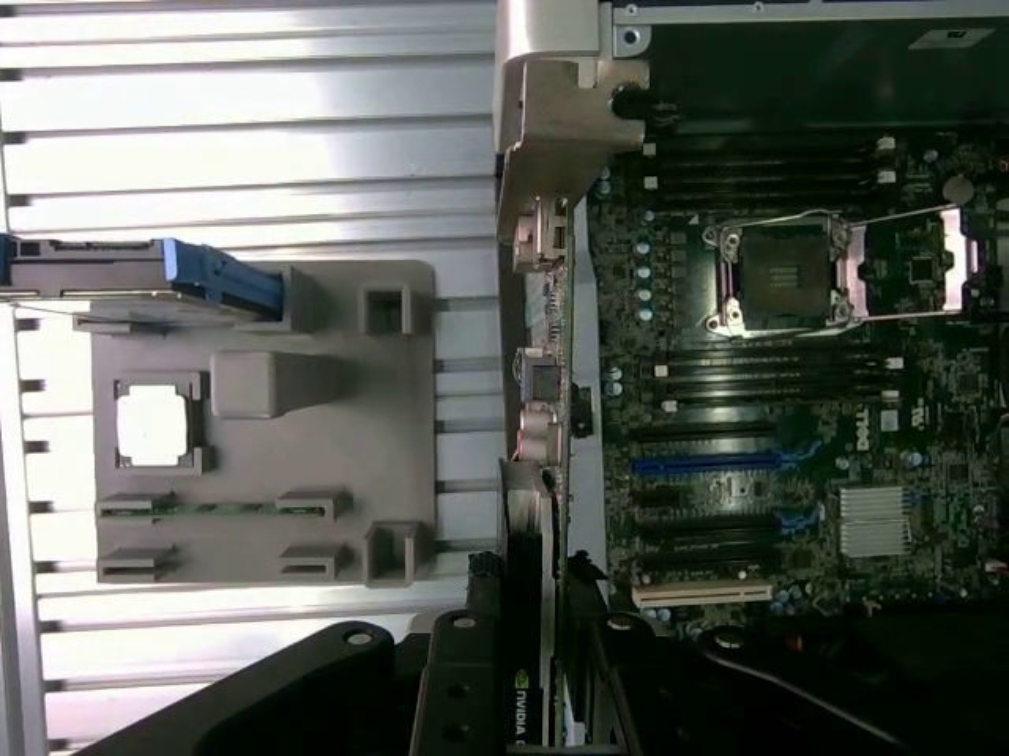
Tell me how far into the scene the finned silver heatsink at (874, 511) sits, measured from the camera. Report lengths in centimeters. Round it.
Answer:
39 centimeters, roughly.
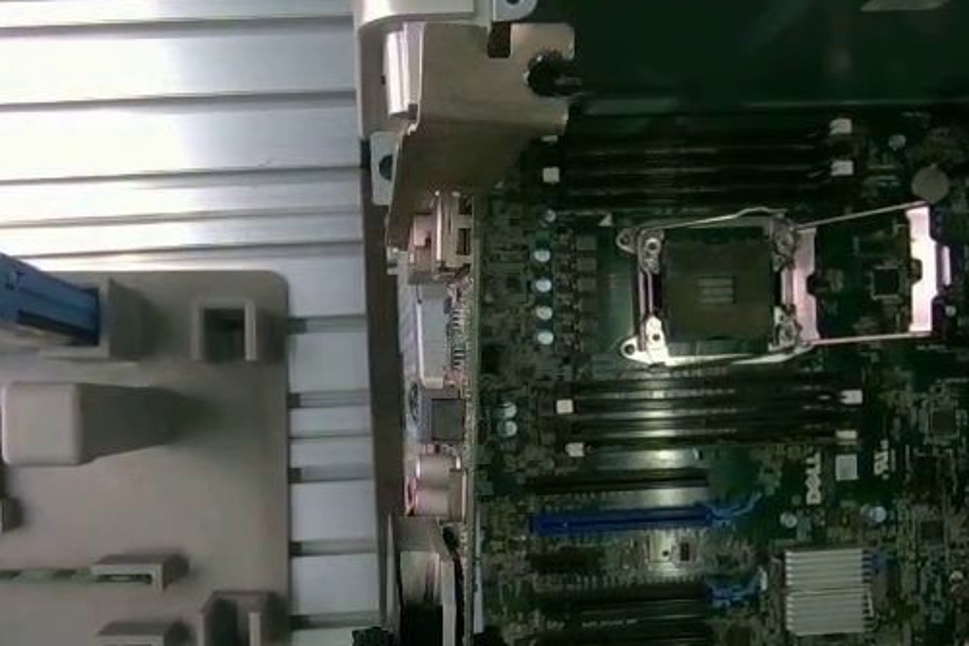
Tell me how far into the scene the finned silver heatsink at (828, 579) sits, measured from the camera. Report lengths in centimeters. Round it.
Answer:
40 centimeters, roughly.
